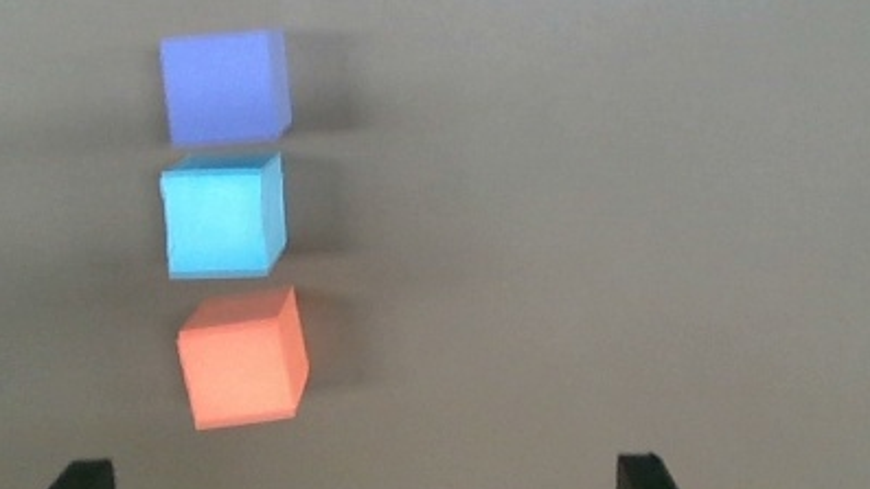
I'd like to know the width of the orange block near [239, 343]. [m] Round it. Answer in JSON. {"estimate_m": 0.08}
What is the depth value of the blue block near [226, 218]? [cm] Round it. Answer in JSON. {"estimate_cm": 49}
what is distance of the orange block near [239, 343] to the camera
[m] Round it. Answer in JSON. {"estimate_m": 0.51}
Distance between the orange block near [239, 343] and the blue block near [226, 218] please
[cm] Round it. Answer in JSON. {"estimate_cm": 8}
